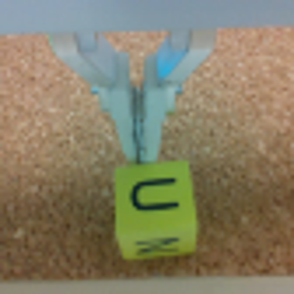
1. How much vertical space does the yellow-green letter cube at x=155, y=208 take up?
43 mm
